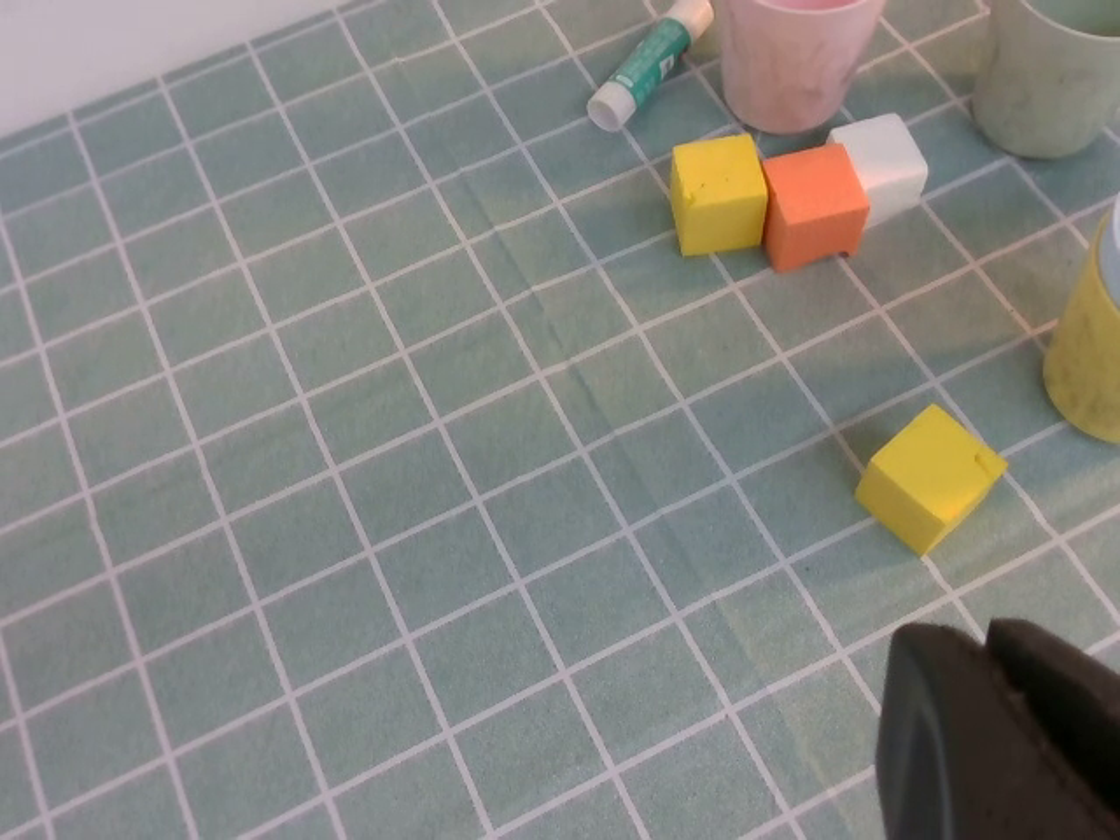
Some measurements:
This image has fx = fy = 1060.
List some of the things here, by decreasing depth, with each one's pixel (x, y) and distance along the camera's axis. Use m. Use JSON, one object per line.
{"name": "green and white tube", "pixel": [664, 69], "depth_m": 0.506}
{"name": "pink cup", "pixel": [790, 65], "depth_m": 0.451}
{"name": "white cube", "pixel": [891, 168], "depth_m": 0.451}
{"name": "gray-green cup", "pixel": [1047, 86], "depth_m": 0.441}
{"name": "yellow cube", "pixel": [720, 191], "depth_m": 0.440}
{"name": "orange cube", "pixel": [818, 207], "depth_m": 0.434}
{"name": "yellow cup", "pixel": [1082, 363], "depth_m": 0.391}
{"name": "yellow cube", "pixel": [933, 475], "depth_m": 0.381}

